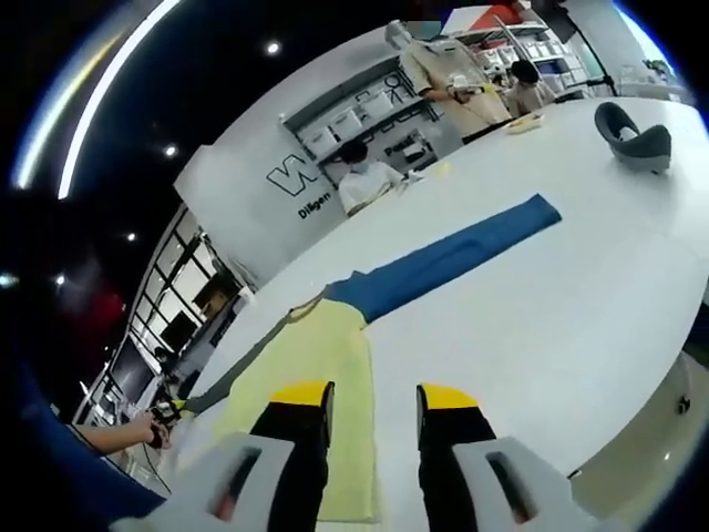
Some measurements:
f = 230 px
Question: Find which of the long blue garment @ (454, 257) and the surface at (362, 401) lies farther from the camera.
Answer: long blue garment @ (454, 257)

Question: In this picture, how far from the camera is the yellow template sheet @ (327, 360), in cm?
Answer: 29.7

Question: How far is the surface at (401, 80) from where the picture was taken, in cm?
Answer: 212.7

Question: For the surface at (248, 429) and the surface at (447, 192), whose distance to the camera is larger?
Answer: surface at (447, 192)

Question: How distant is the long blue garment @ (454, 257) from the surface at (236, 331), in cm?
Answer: 89.7

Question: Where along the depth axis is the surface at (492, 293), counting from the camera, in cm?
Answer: 21.7

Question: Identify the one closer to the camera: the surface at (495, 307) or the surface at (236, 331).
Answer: surface at (495, 307)

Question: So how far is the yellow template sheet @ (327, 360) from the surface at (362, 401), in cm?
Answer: 10.4

